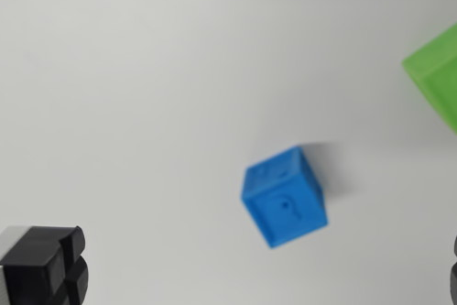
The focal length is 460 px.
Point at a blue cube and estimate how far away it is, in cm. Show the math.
Pixel: (283, 200)
Edge pixels: (266, 159), (300, 235)
Span in pixels = sqrt((300 - 266)^2 + (235 - 159)^2) = 83 px
True span: about 7.2 cm
Distance = focal length * true span / span in pixels = 460 * 7.2 / 83 = 39.9 cm
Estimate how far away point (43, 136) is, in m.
0.41
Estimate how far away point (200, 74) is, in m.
0.39
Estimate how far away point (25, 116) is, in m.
0.40
